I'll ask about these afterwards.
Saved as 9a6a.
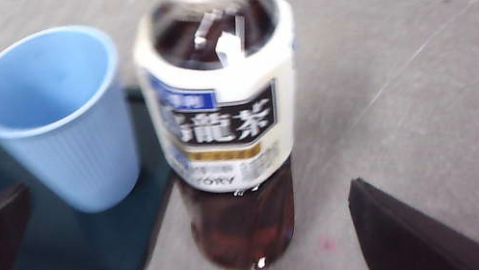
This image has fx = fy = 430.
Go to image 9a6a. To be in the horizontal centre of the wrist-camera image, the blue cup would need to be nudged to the right.
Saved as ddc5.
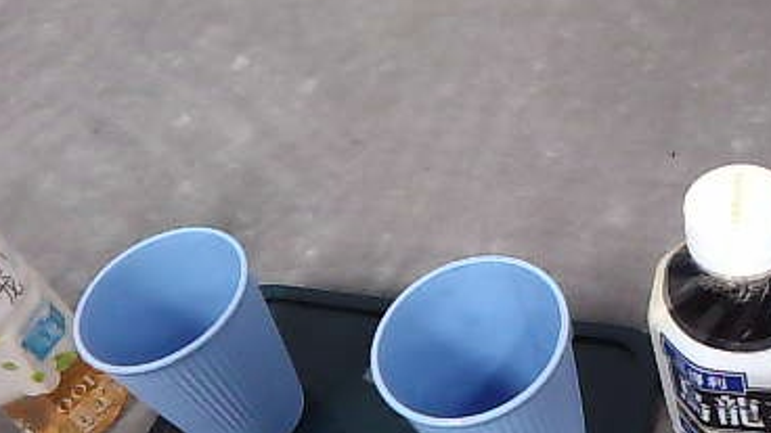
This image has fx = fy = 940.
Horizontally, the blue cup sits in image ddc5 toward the left.
